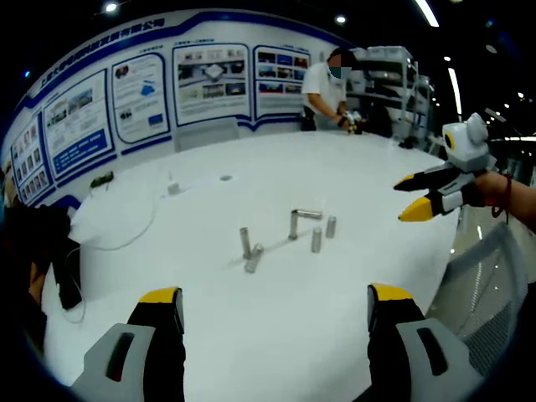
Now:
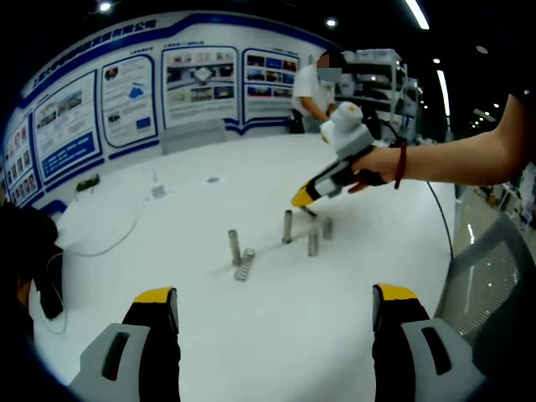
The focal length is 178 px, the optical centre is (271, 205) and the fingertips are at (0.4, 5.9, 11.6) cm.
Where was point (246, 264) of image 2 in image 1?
[255, 258]
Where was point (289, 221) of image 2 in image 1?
[295, 220]
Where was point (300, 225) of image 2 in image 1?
[305, 223]
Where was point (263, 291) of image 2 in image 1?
[269, 283]
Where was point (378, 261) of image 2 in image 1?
[377, 258]
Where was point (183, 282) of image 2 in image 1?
[195, 276]
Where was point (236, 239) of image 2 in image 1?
[247, 236]
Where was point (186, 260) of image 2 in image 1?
[200, 254]
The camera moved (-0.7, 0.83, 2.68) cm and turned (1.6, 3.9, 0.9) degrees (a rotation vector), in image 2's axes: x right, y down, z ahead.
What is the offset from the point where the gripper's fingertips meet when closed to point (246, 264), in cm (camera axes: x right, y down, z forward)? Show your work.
In image 1: (255, 258)
Lens distortion: small
Without the rotation = (255, 258) rotated by (-1.6, -3.9, -0.9) degrees = (243, 264)
Shift in x = 243 - 246 = -3 px, too small to triangulate
Estimated depth ≈ 24.7 cm
Right of the camera ≈ -3.7 cm
Down from the camera ≈ 8.6 cm
From the fingertips = (right, down, depth) - fingertips = (-3.7, 8.6, 24.7) - (0.4, 5.9, 11.6) = (-4.1, 2.7, 13.1) cm
Would closing now pinch that exact spot? no
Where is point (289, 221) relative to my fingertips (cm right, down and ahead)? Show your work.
In image 1: (295, 220)
Lens distortion: small
Without the rotation = (295, 220) rotated by (-1.6, -3.9, -0.9) degrees = (283, 225)
Shift in x = 283 - 289 = -6 px, too small to triangulate
Estimated depth ≈ 26.6 cm
Right of the camera = (x - centre x) · depth / focal length = (289 - 271) · 26.6 / 178 = 2.7 cm
Down from the camera = (y - centre y) · depth / focal length = (221 - 205) · 26.6 / 178 = 2.4 cm
From the fingertips = (right, down, depth) - fingertips = (2.7, 2.4, 26.6) - (0.4, 5.9, 11.6) = (2.3, -3.5, 15.0) cm
Would closing now pinch that exact spot? no
